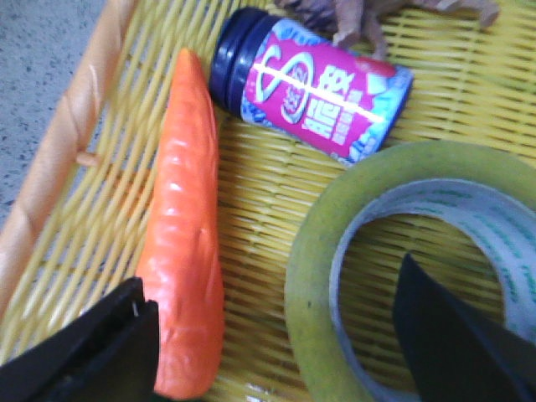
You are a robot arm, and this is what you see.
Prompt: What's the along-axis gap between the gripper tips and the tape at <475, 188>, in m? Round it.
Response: Approximately 0.04m.

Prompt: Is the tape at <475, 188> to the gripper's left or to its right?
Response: Right.

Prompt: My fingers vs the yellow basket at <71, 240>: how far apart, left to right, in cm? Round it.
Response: Left 8cm.

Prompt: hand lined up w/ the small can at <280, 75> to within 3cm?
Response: No.

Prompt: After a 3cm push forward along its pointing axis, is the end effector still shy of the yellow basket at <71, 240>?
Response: Yes.

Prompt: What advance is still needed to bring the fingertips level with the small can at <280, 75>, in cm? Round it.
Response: Approximately 8cm.

